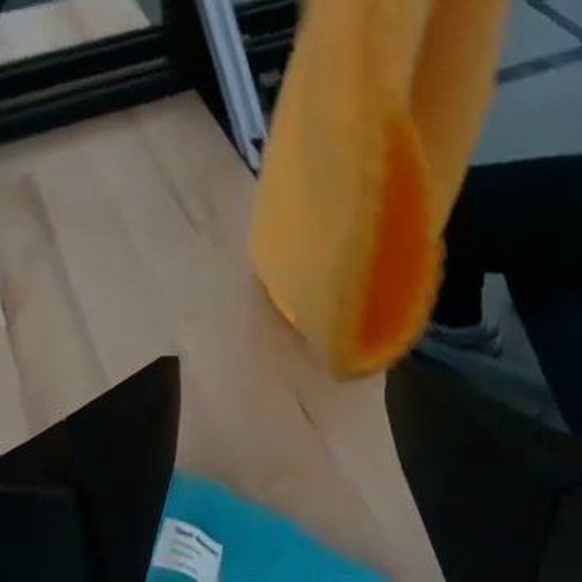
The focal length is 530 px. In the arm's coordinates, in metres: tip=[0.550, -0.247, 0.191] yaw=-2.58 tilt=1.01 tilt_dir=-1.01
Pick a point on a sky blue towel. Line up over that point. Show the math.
Sky blue towel: at (269, 552)
Going straight down, the gripper lands at: (271, 561)
Offset right in the image: about -0.001 m
Offset up in the image: about 0.004 m
Image right, in the arm's axes = (cos(yaw), sin(yaw)) = (cos(-2.58), sin(-2.58)) = (-0.846, -0.533)
Image up, in the arm's axes = (-sin(yaw), cos(yaw)) = (0.533, -0.846)
Move = offset right * image right + offset up * image up = -0.001 * (-0.846, -0.533) + 0.004 * (0.533, -0.846) = (0.003, -0.003) m
Goal = tip + move = (0.550, -0.247) + (0.003, -0.003) = (0.553, -0.250) m
Distance to move = sqrt(0.003^2 + (-0.003)^2) = 0.004 m
Lined up before the move (within 0.02 m)? 0.004 < 0.02, so yes
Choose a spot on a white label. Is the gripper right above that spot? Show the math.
White label: at (186, 555)
Going straight down, the gripper lands at: (271, 561)
Offset right in the image: about -0.038 m
Offset up in the image: about -0.001 m
Image right, in the arm's axes = (cos(yaw), sin(yaw)) = (cos(-2.58), sin(-2.58)) = (-0.846, -0.533)
Image up, in the arm's axes = (-sin(yaw), cos(yaw)) = (0.533, -0.846)
Move = offset right * image right + offset up * image up = -0.038 * (-0.846, -0.533) + (-0.001) * (0.533, -0.846) = (0.032, 0.021) m
Goal = tip + move = (0.550, -0.247) + (0.032, 0.021) = (0.582, -0.226) m
Distance to move = sqrt(0.032^2 + 0.021^2) = 0.038 m
Lined up (within 0.02 m)? 0.038 >= 0.02, so no
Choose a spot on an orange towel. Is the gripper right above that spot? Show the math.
Orange towel: at (388, 86)
Going straight down, the gripper lands at: (271, 561)
Offset right in the image: about 0.013 m
Offset up in the image: about 0.027 m
Image right, in the arm's axes = (cos(yaw), sin(yaw)) = (cos(-2.58), sin(-2.58)) = (-0.846, -0.533)
Image up, in the arm's axes = (-sin(yaw), cos(yaw)) = (0.533, -0.846)
Move = offset right * image right + offset up * image up = 0.013 * (-0.846, -0.533) + 0.027 * (0.533, -0.846) = (0.003, -0.030) m
Goal = tip + move = (0.550, -0.247) + (0.003, -0.030) = (0.553, -0.277) m
Distance to move = sqrt(0.003^2 + (-0.030)^2) = 0.030 m
Lined up (within 0.02 m)? 0.030 >= 0.02, so no
